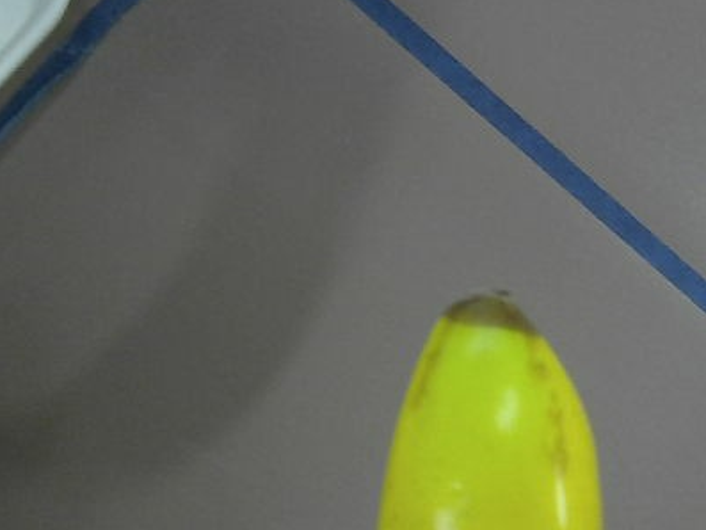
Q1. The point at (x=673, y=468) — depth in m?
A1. Around 0.319 m

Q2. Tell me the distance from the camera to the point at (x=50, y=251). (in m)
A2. Around 0.296 m

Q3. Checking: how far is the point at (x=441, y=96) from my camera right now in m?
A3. Around 0.306 m

